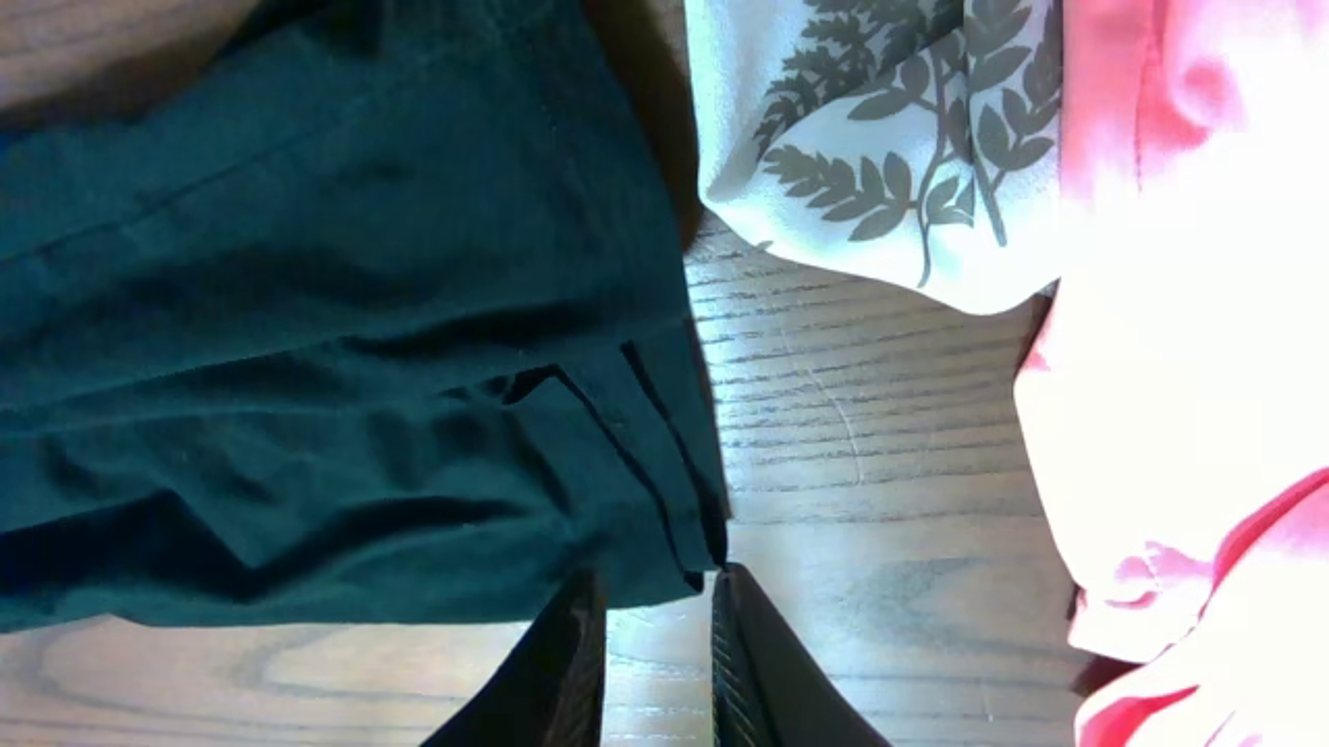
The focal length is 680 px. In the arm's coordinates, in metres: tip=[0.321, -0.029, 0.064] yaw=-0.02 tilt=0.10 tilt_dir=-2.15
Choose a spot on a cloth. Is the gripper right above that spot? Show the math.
Cloth: pixel (879, 102)
Spot straight below the gripper: (677, 358)
Offset right in the picture ≈ 0.034 m
Offset up in the picture ≈ 0.060 m
Picture right, in the arm's axes = (cos(yaw), sin(yaw)) = (cos(-0.02), sin(-0.02)) = (1.000, -0.020)
Picture up, in the arm's axes = (-sin(yaw), cos(yaw)) = (0.020, 1.000)
Move = offset right × picture right + offset up × picture up = 0.034 × (1.000, -0.020) + 0.060 × (0.020, 1.000) = (0.035, 0.059) m
New position = tip + move = (0.321, -0.029) + (0.035, 0.059) = (0.356, 0.030) m
Length of the move = √(0.035² + 0.059²) = 0.069 m
Lined up (within 0.02 m)? 0.069 ≥ 0.02, so no
